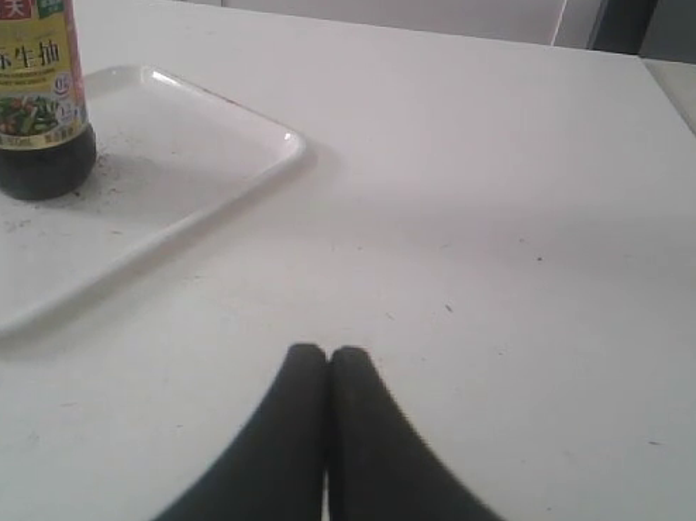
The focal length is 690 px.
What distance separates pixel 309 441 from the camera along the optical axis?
0.287ft

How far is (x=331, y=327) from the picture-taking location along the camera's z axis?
13.93 inches

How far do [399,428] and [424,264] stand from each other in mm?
315

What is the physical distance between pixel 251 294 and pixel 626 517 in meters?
0.197

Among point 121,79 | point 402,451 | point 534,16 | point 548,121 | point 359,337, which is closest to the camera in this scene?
point 402,451

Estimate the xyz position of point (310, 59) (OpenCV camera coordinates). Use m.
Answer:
(-0.033, -0.179, 0.608)

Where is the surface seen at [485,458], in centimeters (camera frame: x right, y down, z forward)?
(5.8, 8.4, 30.5)

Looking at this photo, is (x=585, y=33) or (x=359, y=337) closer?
(x=359, y=337)

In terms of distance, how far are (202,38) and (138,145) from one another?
19.9 cm

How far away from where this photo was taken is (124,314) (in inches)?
13.52

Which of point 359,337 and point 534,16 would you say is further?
point 534,16

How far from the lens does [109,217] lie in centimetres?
39.9

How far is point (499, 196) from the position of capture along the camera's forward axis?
0.467 m

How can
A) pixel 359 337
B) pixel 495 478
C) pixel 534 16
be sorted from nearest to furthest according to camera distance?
pixel 495 478 < pixel 359 337 < pixel 534 16

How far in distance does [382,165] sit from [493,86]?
0.183 m

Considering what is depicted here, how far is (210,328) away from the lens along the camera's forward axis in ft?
1.125

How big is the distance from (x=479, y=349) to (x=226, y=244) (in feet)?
0.496

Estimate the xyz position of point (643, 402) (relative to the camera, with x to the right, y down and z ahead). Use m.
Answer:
(0.140, 0.067, 0.342)

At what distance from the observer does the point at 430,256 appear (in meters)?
0.408

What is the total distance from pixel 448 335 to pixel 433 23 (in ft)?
2.742

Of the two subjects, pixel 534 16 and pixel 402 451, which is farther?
pixel 534 16

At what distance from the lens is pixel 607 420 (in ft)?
1.083

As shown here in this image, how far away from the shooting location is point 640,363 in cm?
36.1
